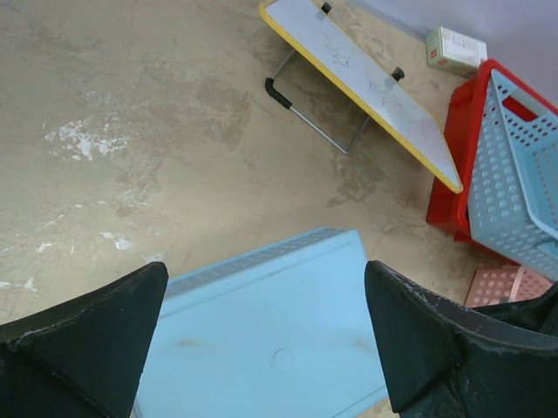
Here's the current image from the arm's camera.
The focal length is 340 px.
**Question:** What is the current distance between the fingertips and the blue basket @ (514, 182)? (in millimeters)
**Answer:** 406mm

